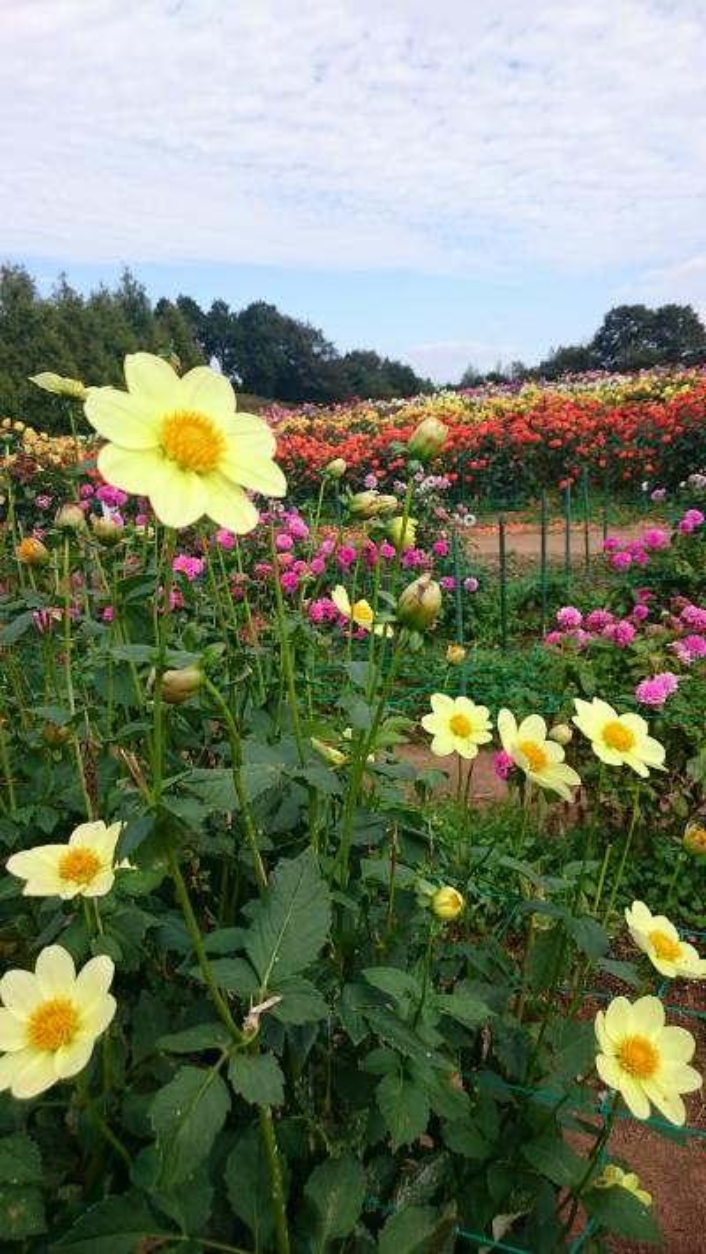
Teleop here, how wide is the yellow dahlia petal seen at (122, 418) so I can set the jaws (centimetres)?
2.4 centimetres
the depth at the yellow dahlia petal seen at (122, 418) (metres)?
0.521 metres
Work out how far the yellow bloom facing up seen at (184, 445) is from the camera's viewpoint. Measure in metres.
0.523 metres
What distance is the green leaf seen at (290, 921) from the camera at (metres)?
0.602 metres
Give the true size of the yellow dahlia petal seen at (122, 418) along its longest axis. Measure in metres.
0.039 metres
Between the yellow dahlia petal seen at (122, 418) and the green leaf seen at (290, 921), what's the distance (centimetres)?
28.6 centimetres
